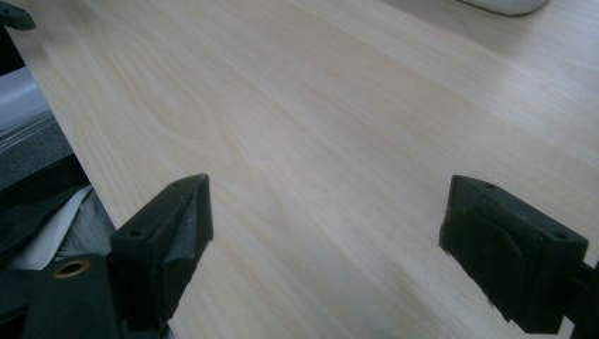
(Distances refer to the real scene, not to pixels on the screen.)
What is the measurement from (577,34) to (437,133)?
132mm

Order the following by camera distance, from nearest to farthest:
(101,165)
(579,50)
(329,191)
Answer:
1. (329,191)
2. (101,165)
3. (579,50)

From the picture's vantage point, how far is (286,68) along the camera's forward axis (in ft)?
0.671

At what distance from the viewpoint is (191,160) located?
16.9cm

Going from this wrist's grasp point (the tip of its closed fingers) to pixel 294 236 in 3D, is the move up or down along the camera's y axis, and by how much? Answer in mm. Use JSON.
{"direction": "down", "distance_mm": 24}

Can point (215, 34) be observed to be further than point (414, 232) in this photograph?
Yes

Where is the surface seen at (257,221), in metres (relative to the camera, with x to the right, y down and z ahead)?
(-0.020, 0.025, 0.146)

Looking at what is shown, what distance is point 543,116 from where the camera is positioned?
0.547ft

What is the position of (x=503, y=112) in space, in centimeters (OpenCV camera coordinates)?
(11.5, -3.2, 17.1)

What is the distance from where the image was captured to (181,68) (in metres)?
0.213

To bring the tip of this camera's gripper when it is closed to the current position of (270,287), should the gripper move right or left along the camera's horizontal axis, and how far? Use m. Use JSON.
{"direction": "left", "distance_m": 0.021}

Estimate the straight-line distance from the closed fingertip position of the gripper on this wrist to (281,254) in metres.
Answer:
0.043

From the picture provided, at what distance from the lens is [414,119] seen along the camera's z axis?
17.3cm

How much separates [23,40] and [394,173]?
30.8cm

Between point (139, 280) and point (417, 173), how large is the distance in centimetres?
13.1

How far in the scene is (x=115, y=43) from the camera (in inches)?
9.33

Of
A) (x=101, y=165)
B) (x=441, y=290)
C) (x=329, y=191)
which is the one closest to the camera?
(x=441, y=290)

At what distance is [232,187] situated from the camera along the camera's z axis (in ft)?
0.517

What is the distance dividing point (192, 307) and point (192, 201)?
0.067 m

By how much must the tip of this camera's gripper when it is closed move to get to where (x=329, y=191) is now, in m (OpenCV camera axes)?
(0.006, 0.004, 0.040)

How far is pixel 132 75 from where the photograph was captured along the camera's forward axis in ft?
0.700

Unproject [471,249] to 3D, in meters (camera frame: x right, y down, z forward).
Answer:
(0.047, 0.022, 0.084)

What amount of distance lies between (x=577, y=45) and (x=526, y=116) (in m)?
0.077

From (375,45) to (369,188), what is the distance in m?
0.113

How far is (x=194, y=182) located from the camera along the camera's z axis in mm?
88

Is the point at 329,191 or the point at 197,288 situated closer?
the point at 197,288

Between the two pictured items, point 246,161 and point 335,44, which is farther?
point 335,44
